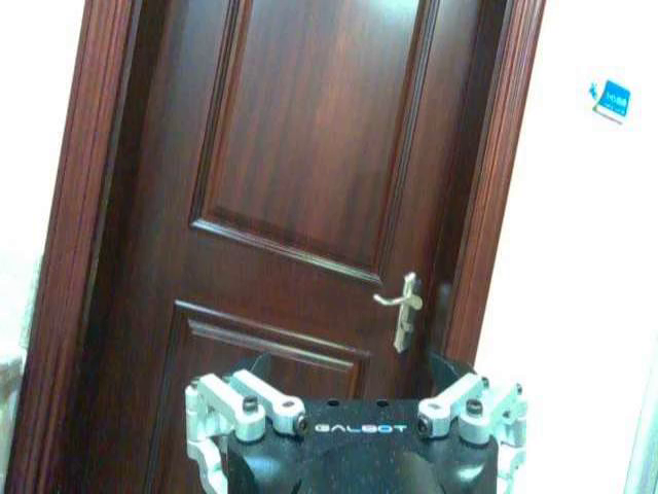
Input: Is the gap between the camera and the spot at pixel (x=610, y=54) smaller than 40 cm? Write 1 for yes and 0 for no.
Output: 0
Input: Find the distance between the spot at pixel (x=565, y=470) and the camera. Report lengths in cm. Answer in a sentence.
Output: The spot at pixel (x=565, y=470) appears at a camera distance of 85.7 cm.
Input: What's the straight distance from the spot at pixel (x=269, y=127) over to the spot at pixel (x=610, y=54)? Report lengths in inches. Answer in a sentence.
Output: The direct distance between the spot at pixel (x=269, y=127) and the spot at pixel (x=610, y=54) works out to 32.7 in.
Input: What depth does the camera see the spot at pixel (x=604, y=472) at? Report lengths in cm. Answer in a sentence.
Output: Seen from the camera, the spot at pixel (x=604, y=472) lies at a depth of 87.8 cm.
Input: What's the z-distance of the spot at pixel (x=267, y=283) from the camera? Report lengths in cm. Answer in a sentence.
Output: The range from the camera to the spot at pixel (x=267, y=283) is 78.9 cm.
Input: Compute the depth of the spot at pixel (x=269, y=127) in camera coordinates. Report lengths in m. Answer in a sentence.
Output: The spot at pixel (x=269, y=127) appears at a camera distance of 0.775 m.
